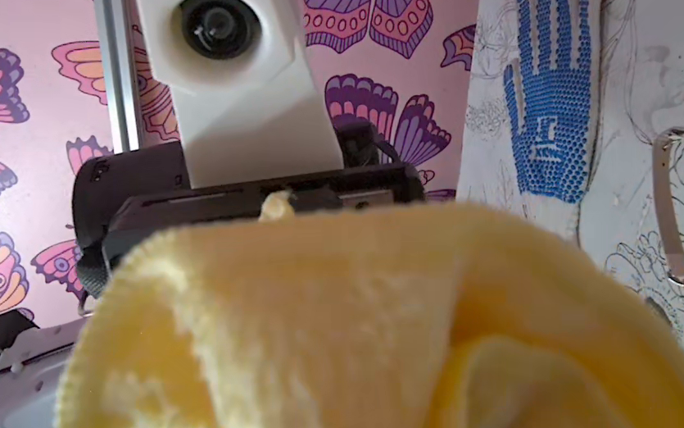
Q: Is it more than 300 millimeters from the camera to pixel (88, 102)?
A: yes
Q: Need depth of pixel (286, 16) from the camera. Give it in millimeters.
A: Its depth is about 127 millimeters.
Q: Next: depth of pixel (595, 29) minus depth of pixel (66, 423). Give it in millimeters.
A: 267 millimeters more distance.
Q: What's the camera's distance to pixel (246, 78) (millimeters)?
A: That's 137 millimeters.
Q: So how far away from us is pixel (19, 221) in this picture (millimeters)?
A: The depth is 714 millimeters.
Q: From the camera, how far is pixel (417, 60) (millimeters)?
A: Estimated at 653 millimeters.
